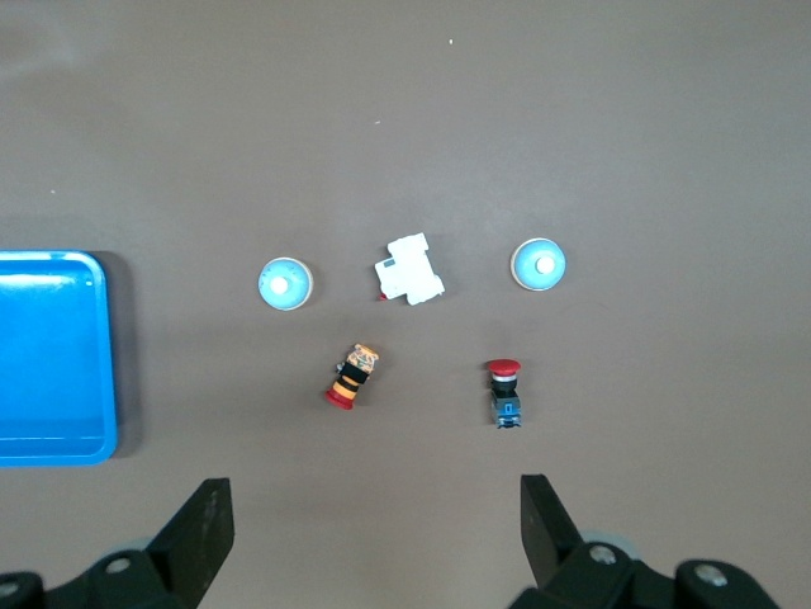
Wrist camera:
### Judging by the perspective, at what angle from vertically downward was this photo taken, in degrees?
6 degrees.

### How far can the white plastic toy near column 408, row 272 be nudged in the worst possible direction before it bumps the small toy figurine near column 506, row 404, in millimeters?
105 mm.

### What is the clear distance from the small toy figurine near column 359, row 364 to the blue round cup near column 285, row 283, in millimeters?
81 mm.

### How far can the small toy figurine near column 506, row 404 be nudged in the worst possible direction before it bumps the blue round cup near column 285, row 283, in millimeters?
231 mm.

